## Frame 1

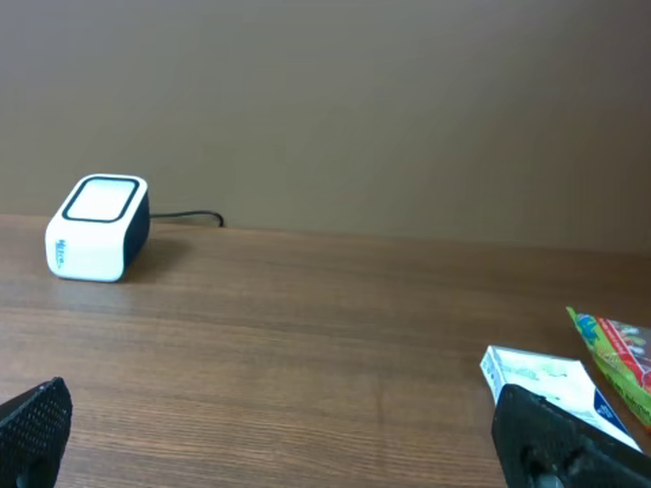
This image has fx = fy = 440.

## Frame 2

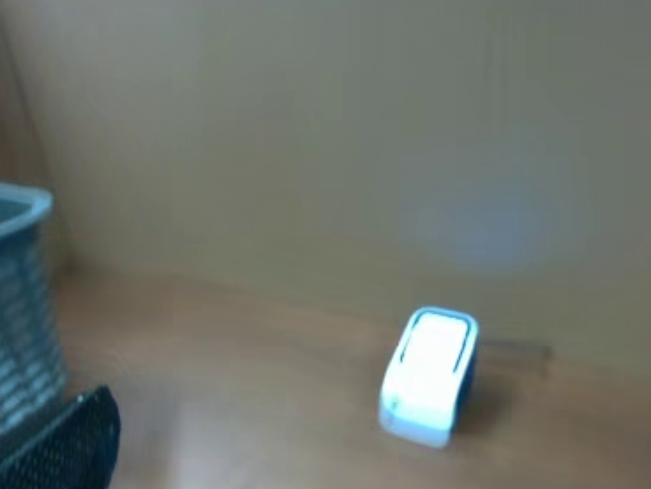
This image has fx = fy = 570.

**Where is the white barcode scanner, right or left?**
Right.

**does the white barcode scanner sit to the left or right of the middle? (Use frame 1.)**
Left.

